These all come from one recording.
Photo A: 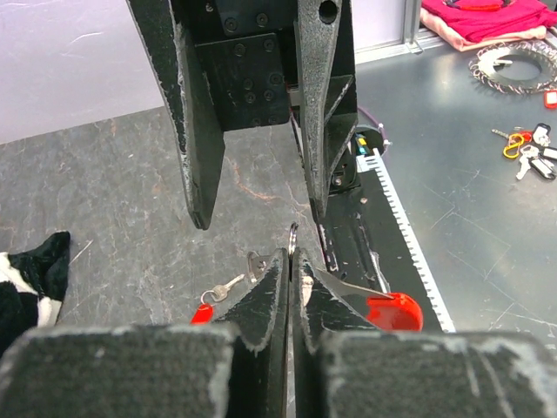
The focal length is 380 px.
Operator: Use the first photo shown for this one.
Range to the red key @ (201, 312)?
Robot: roughly 0.510 metres
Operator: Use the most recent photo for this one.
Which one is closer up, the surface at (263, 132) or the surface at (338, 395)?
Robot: the surface at (338, 395)
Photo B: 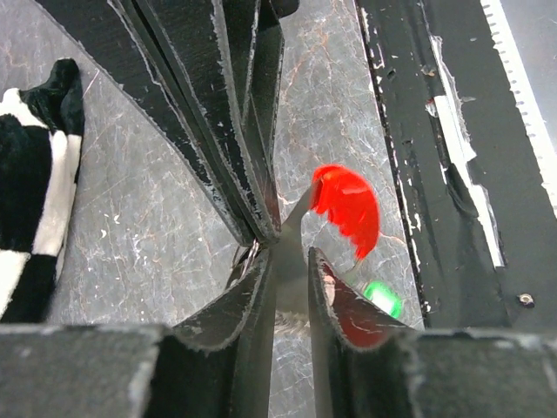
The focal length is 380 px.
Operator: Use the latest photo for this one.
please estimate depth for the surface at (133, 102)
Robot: roughly 0.095 metres
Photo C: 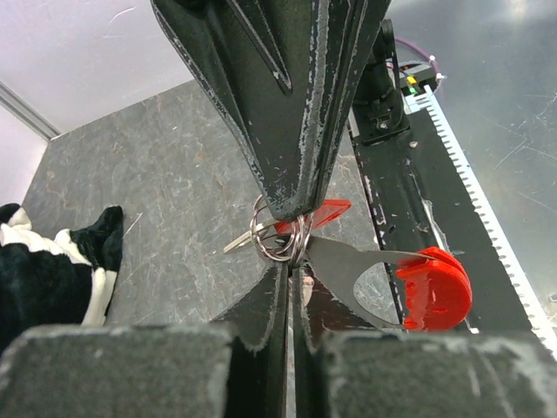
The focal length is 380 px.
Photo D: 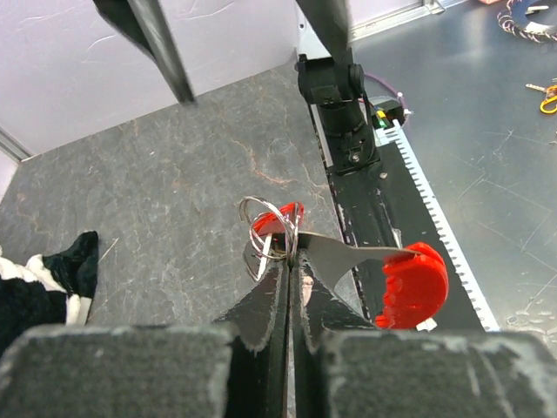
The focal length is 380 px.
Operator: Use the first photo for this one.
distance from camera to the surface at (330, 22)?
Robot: roughly 0.148 metres
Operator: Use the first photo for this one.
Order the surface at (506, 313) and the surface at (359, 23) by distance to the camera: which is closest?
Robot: the surface at (506, 313)
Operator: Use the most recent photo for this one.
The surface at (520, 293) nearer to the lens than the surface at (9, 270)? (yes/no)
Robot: yes
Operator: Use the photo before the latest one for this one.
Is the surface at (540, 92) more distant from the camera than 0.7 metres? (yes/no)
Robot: no
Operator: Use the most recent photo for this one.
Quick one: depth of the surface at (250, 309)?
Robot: roughly 0.088 metres
